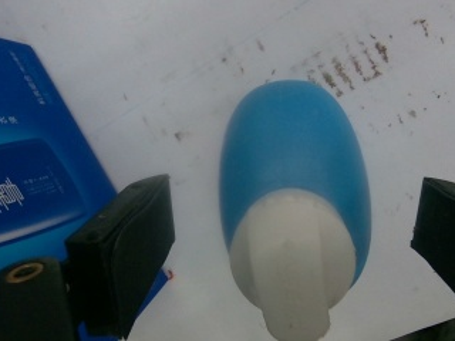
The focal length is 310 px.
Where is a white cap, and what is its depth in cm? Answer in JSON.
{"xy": [292, 249], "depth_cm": 7.3}
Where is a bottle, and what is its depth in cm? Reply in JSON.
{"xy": [296, 201], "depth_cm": 7.9}
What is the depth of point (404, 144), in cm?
25.0
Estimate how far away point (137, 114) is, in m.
0.27
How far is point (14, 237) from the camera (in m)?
0.18
